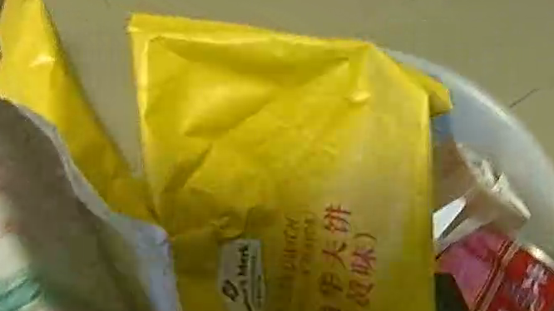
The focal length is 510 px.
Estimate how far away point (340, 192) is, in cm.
9.9
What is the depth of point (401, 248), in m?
0.100
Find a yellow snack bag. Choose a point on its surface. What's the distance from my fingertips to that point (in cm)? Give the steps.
Where the fingertips would meet: pixel (325, 293), depth ≈ 13.1 cm
Yellow snack bag: pixel (287, 152), depth ≈ 9.7 cm
Ahead = object depth − fingertip depth = 9.7 − 13.1 = -3.4 cm
Right of the fingertips ≈ -0.7 cm
Down from the fingertips ≈ -3.6 cm
Distance = √(ahead² + right² + down²) = √((-3.4)² + (-0.7)² + (-3.6)²) = 5.0 cm
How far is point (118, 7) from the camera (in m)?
0.579
